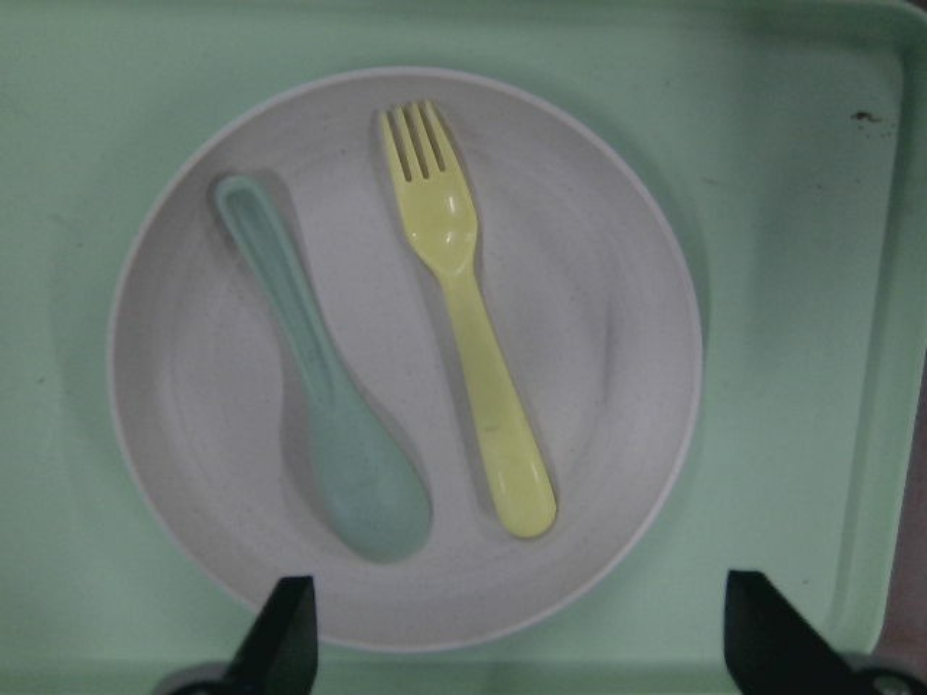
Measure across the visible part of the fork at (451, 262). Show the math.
Actual span: about 16.3 cm
Edge pixels: (407, 105), (530, 537)
Span in the image = sqrt((530 - 407)^2 + (537 - 105)^2) = 449 px
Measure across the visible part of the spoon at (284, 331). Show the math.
Actual span: about 14.8 cm
Edge pixels: (213, 196), (404, 557)
Span in the image = sqrt((404 - 213)^2 + (557 - 196)^2) = 408 px
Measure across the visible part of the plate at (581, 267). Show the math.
Actual span: about 19.7 cm
Edge pixels: (139, 234), (674, 481)
Span in the image = sqrt((674 - 139)^2 + (481 - 234)^2) = 589 px
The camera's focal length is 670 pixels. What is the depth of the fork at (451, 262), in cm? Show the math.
Depth = focal length * actual span / span in the image = 670 * 16.3 / 449 = 24.3 cm
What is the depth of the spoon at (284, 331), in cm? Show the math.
Depth = focal length * actual span / span in the image = 670 * 14.8 / 408 = 24.3 cm
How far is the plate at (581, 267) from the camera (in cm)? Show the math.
Depth = focal length * actual span / span in the image = 670 * 19.7 / 589 = 22.4 cm
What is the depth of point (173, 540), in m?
0.230
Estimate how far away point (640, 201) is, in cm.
22.8
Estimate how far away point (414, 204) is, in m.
0.233
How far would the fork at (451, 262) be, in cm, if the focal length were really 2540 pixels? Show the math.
Depth = focal length * actual span / span in the image = 2540 * 16.3 / 449 = 92.2 cm
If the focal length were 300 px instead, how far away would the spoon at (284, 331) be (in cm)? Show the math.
Depth = focal length * actual span / span in the image = 300 * 14.8 / 408 = 10.9 cm
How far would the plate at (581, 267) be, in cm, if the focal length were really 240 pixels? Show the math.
Depth = focal length * actual span / span in the image = 240 * 19.7 / 589 = 8.0 cm
